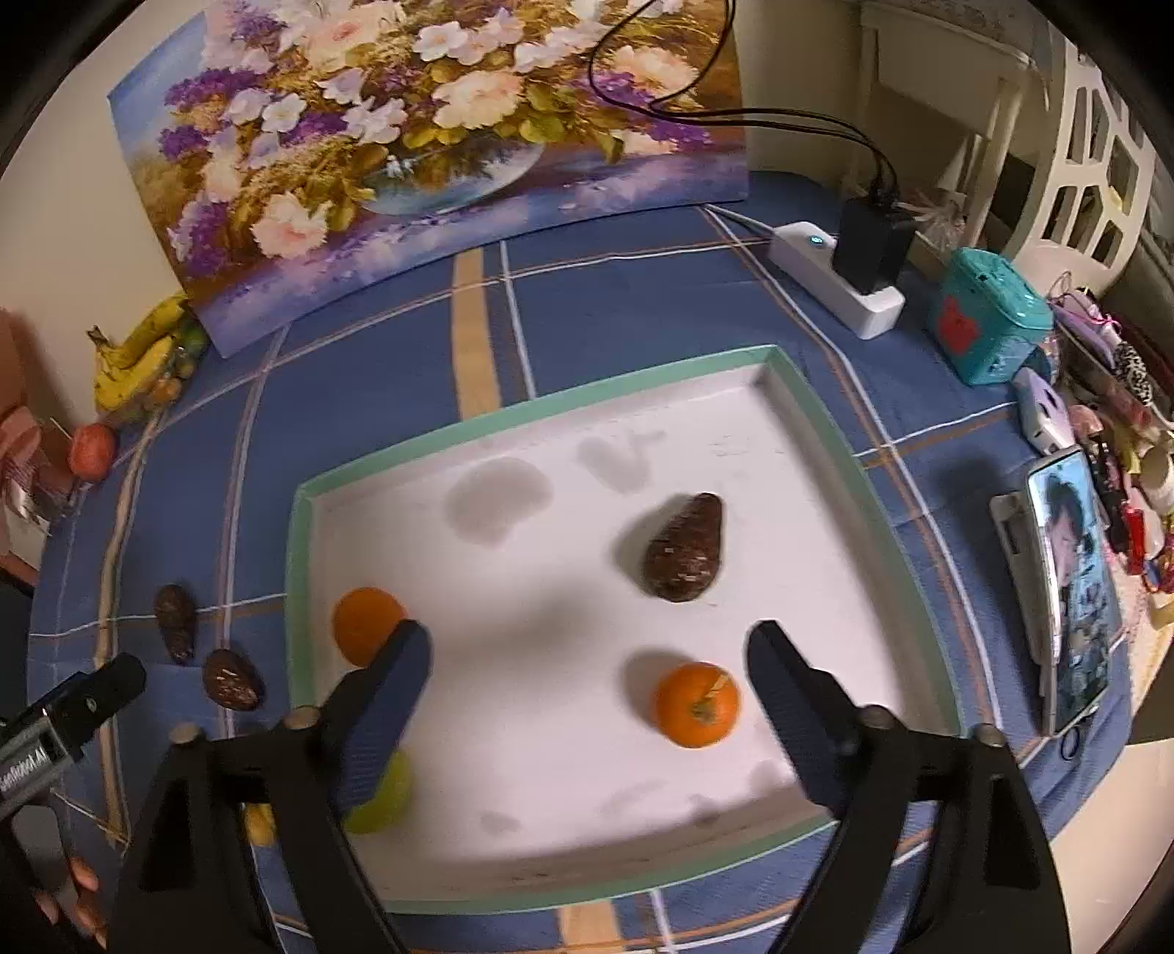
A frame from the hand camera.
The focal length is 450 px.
**Question:** Judging sizes from this photo as if everything were the same distance away, would you overestimate or underestimate the size of the flower painting relative to the green fruit at [389, 803]?
**Answer:** underestimate

**Question:** Under the rule 'ignore the flower painting unless it is the farther of it and the green fruit at [389, 803] from the lens', is the flower painting ignored?
**Answer:** no

**Question:** The flower painting sits toward which compass direction, east or west, if this photo was taken with the camera level and looking north?
**Answer:** west

**Question:** Leave the leftmost of the two items and take the other. Which one gets taken, the flower painting or the dark brown fruit at [682, 558]?
**Answer:** the dark brown fruit

